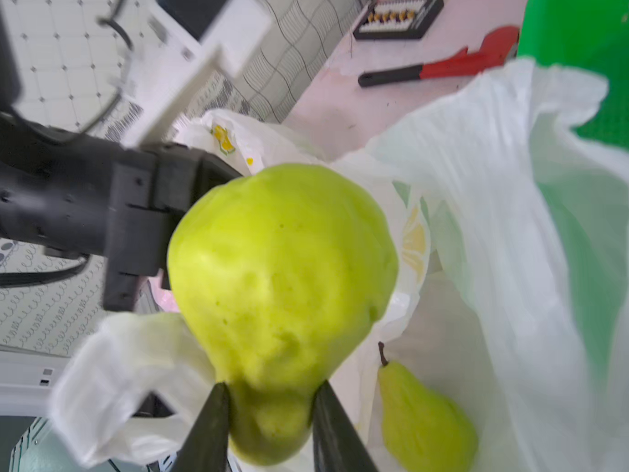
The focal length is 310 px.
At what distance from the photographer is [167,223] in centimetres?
11.1

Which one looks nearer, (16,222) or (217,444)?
(217,444)

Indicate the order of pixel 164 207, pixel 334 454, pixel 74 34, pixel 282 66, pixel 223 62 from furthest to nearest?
pixel 282 66
pixel 74 34
pixel 223 62
pixel 164 207
pixel 334 454

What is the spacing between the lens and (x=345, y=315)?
0.084 m

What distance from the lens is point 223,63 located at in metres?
0.134

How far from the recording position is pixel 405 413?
10.45 inches

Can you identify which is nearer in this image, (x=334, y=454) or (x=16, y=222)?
(x=334, y=454)

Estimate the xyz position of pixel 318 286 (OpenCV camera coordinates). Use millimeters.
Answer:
(0, 12, 81)

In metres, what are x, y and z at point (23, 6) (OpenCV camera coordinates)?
(-0.404, -0.299, 0.354)

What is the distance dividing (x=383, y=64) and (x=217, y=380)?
0.567m

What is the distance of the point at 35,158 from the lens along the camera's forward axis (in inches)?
4.48

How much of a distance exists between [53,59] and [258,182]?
54.3cm

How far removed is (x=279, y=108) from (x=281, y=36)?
13.3 cm

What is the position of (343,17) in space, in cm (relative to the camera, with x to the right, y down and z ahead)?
(5.9, -45.5, 68.3)

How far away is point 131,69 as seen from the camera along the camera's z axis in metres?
0.133

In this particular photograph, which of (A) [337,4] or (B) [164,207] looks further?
(A) [337,4]

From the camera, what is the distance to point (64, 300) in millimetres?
569

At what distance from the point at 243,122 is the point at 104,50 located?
0.273 metres

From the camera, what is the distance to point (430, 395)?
0.271 metres

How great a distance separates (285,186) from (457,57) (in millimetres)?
460

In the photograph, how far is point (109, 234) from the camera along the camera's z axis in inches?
4.16

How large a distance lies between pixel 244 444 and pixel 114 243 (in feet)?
0.261

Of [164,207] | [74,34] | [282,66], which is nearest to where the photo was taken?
[164,207]
